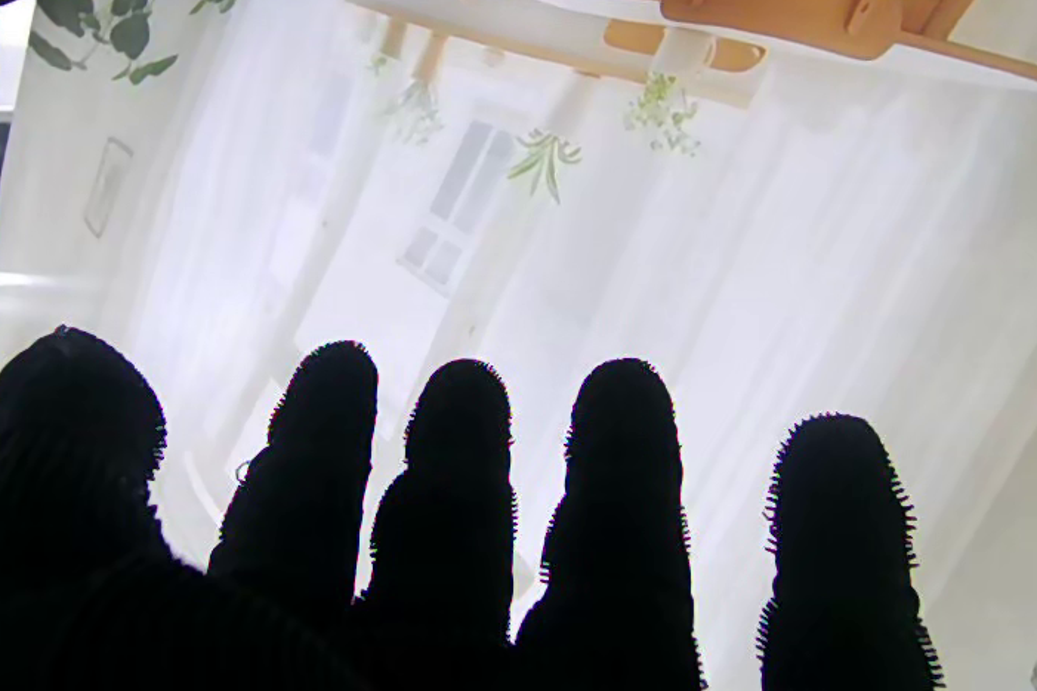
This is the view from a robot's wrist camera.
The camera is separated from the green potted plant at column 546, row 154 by 66.5 centimetres.
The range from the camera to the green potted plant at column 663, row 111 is 58.8 centimetres.
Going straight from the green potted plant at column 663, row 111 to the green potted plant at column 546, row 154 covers 10.8 centimetres.
